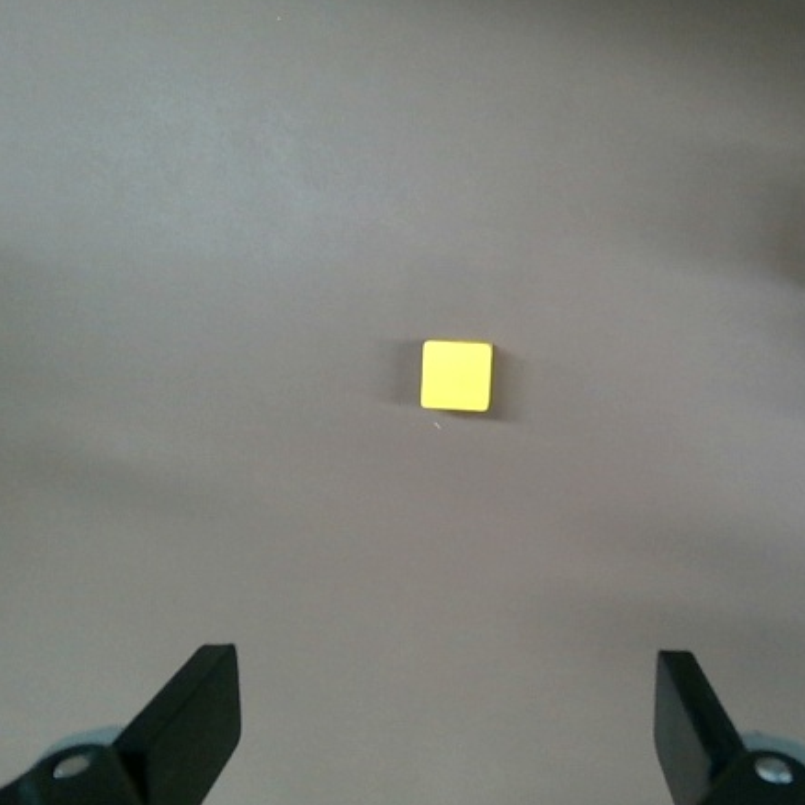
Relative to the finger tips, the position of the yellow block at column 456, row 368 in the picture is higher.
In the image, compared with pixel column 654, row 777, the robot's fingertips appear higher.
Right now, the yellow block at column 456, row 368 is 37 centimetres from the gripper tips.
